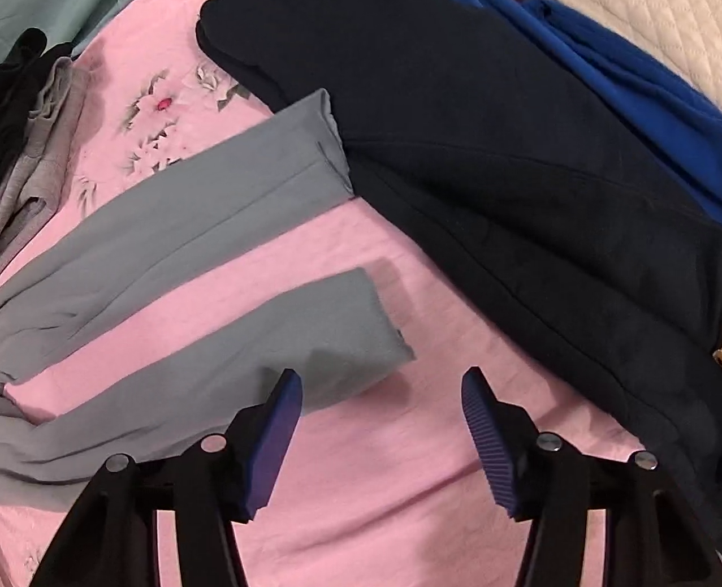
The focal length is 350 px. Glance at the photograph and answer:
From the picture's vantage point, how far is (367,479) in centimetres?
15.8

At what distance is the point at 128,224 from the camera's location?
0.21 meters

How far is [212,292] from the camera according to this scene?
0.20 metres

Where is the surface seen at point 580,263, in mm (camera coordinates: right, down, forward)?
(122, -17, 166)

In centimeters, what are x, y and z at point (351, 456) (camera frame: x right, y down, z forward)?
(-0.5, 8.2, 16.3)

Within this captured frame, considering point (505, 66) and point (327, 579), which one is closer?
point (327, 579)

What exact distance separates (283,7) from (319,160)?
0.17m

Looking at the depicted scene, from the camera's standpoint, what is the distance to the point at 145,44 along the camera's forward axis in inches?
10.33

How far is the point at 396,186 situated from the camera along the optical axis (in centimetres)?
19.6

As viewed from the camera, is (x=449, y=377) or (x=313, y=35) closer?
(x=449, y=377)

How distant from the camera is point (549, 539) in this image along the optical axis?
0.04 metres

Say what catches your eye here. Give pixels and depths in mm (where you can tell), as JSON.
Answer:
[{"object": "pants", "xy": [160, 280], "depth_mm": 198}, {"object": "dark jacket", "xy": [500, 173]}]

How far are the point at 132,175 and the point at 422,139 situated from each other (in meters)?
0.23

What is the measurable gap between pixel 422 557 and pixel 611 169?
0.845 ft

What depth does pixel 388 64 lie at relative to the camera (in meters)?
0.21

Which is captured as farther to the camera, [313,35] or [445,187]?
[313,35]

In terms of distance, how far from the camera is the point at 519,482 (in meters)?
0.06

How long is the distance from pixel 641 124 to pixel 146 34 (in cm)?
50.0
